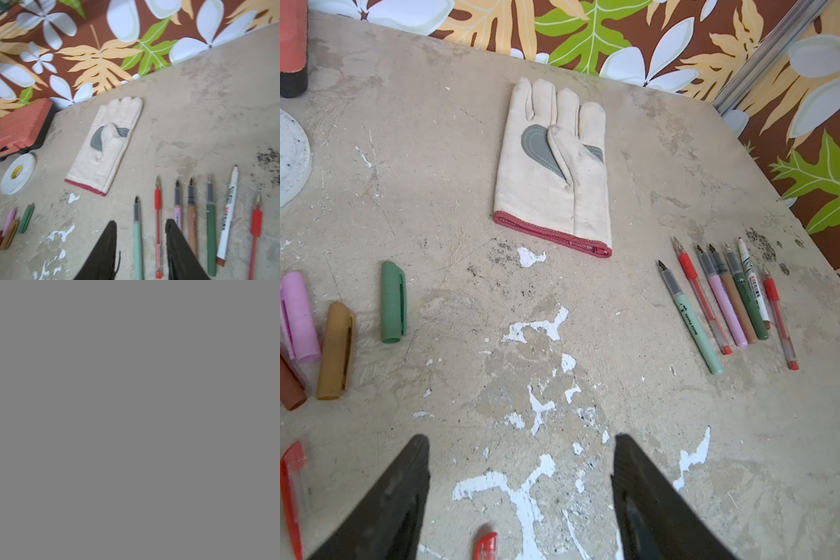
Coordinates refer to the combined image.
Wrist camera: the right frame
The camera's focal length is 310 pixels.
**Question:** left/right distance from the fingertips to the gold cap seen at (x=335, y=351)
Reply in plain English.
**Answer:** Roughly 11.4 cm left for the gold cap seen at (x=335, y=351).

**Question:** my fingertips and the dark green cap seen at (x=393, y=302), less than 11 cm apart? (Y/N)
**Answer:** N

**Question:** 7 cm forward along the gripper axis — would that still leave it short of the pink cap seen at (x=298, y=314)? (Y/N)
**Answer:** Y

